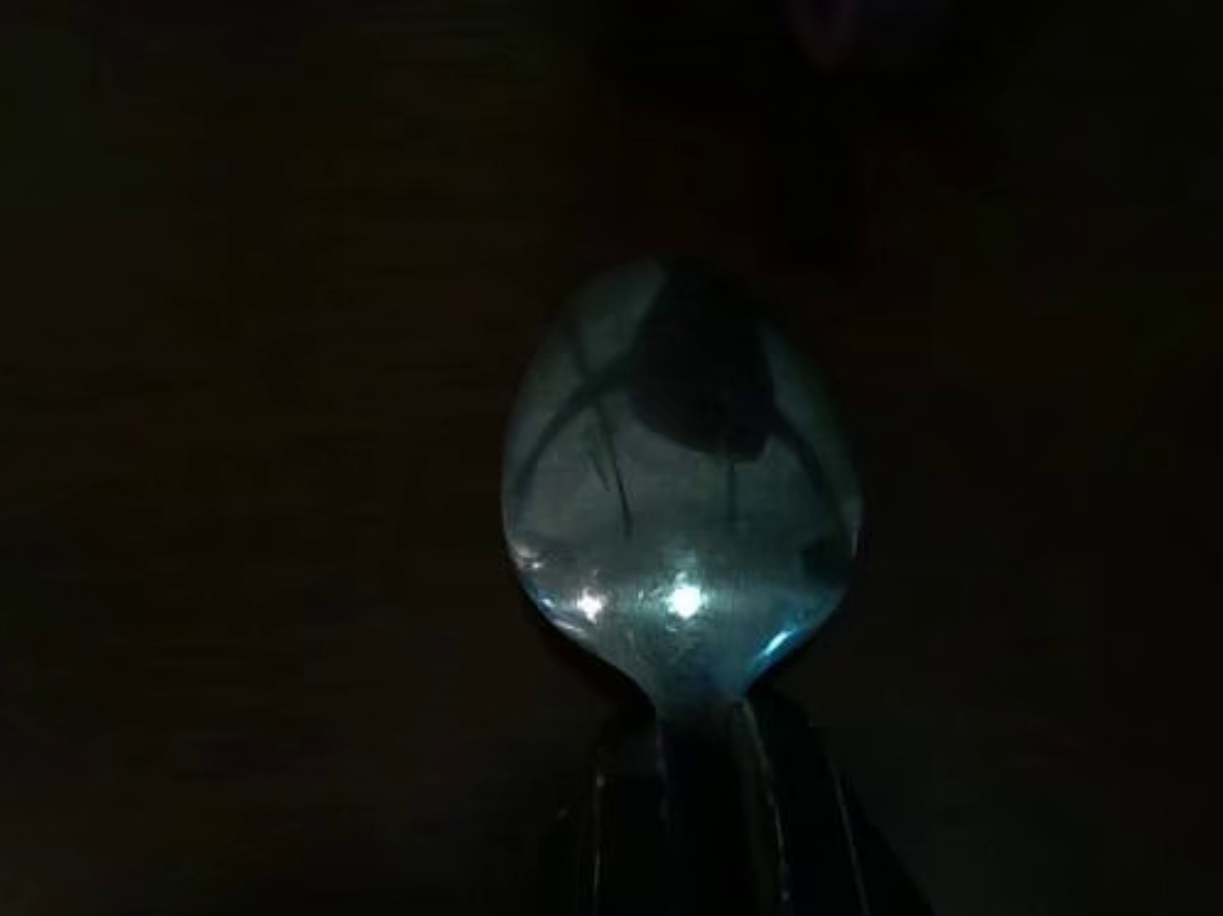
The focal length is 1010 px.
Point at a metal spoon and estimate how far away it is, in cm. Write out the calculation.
Pixel: (681, 477)
Edges: (545, 344), (806, 638)
Size in pixels = √((806 − 545)² + (638 − 344)²) = 393 px
Actual size ≈ 4.0 cm
Distance from the camera = focal length × actual size / size in pixels = 1010 × 4.0 / 393 = 10.3 cm
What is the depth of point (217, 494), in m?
0.11
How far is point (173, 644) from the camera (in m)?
0.10
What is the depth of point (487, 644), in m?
0.10
